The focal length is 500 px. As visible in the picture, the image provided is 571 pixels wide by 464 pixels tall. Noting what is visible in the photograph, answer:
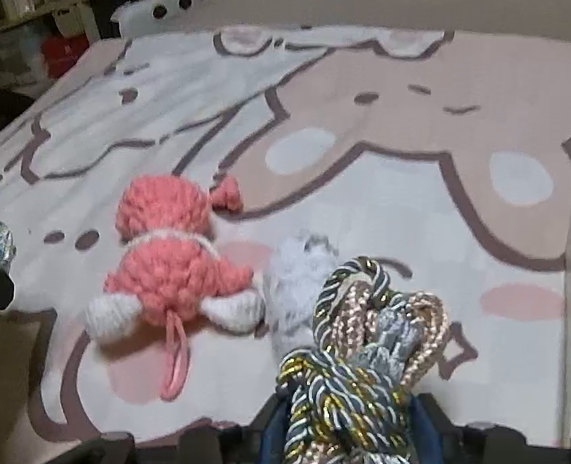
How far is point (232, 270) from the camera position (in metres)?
0.282

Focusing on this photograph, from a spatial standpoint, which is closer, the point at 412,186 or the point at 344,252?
the point at 344,252

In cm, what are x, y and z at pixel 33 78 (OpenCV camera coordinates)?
(-89.5, -54.9, 155.2)

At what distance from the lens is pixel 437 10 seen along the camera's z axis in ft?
2.096

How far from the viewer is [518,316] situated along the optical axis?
241 millimetres

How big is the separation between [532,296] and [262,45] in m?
0.455

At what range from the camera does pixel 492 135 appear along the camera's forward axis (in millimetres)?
365

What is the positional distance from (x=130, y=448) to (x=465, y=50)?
50.9cm

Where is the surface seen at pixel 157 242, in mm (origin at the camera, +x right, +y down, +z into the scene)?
(-69, 5, 265)

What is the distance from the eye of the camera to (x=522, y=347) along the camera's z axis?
227mm

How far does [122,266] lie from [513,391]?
0.212 m

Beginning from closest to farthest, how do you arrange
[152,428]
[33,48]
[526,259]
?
[152,428] < [526,259] < [33,48]

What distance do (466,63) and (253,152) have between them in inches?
9.37

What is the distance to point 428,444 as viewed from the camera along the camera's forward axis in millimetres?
101

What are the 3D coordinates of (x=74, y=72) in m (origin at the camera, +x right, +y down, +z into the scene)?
(-0.307, -0.231, 0.652)

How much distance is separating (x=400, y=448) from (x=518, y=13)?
2.272 ft

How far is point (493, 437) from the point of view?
83 millimetres

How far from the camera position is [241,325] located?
0.873ft

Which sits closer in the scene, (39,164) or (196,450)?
(196,450)

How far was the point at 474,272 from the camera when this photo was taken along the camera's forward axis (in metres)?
0.270

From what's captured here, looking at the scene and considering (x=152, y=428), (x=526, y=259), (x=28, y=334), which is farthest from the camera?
(x=28, y=334)

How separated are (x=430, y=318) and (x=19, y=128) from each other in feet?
1.907

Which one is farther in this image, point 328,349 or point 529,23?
point 529,23
